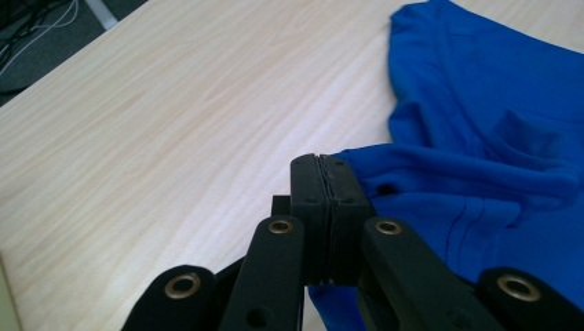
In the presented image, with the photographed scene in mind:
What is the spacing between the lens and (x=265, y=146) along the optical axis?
0.211m

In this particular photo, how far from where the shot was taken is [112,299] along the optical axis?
186 millimetres

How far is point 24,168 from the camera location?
0.250 metres

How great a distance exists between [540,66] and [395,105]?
0.309ft

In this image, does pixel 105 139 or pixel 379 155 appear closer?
pixel 379 155

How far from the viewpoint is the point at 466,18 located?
221mm

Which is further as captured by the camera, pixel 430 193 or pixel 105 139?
pixel 105 139

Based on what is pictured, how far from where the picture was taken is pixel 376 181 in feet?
0.585

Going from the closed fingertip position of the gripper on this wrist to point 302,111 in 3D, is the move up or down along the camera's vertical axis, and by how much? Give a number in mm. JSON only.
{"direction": "up", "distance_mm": 47}

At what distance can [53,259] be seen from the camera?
207mm

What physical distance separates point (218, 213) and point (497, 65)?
8.32 inches

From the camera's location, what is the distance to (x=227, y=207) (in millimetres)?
197

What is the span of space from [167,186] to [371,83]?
16.5 cm

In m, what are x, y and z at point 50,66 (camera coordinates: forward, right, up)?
(1.383, -1.128, 0.461)

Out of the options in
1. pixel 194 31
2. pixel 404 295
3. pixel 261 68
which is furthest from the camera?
pixel 194 31

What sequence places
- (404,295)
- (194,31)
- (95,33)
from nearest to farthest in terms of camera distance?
(404,295), (194,31), (95,33)

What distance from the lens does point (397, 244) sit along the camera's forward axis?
0.068 meters

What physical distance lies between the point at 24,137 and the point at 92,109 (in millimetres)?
68

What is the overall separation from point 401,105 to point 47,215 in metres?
0.270

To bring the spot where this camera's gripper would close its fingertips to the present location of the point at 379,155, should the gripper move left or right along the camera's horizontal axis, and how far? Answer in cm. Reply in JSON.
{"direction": "right", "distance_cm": 4.2}

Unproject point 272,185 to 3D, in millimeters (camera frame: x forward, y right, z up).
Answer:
(197, -13, -13)

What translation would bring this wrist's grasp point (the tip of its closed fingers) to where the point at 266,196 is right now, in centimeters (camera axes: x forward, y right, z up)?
(8.1, -2.6, -1.3)

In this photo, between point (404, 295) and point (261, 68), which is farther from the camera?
point (261, 68)

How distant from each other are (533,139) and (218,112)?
0.210 metres

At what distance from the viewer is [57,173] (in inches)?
9.46

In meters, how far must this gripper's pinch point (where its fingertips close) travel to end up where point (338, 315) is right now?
0.070

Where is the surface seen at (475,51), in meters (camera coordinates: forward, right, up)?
(0.208, 0.129, 0.080)
